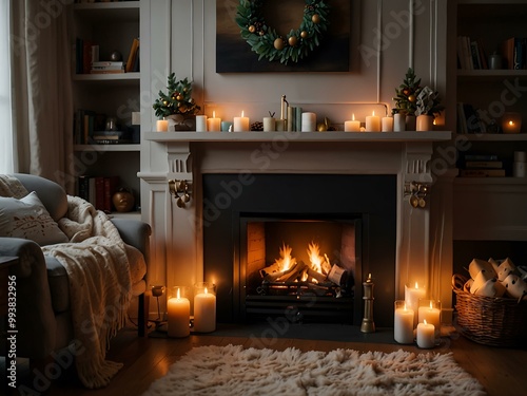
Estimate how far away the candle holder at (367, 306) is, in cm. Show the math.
Edge pixels: (369, 273), (369, 333)
Actual span ~ 33.1 cm
Span in pixels = 333 - 273 = 60 px
Focal length ~ 610 px
Distance = focal length * actual span / span in pixels = 610 * 33.1 / 60 = 336.5 cm
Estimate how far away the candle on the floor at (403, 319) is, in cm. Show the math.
Edge pixels: (403, 300), (403, 344)
Actual span ~ 22.4 cm
Span in pixels = 344 - 300 = 44 px
Distance = focal length * actual span / span in pixels = 610 * 22.4 / 44 = 310.5 cm
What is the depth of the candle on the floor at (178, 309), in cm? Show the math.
Edge pixels: (178, 286), (178, 338)
Actual span ~ 27.3 cm
Span in pixels = 338 - 286 = 52 px
Distance = focal length * actual span / span in pixels = 610 * 27.3 / 52 = 320.2 cm
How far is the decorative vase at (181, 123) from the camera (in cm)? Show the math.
Edge pixels: (164, 118), (195, 118)
Actual span ~ 17.1 cm
Span in pixels = 195 - 164 = 31 px
Distance = focal length * actual span / span in pixels = 610 * 17.1 / 31 = 336.5 cm
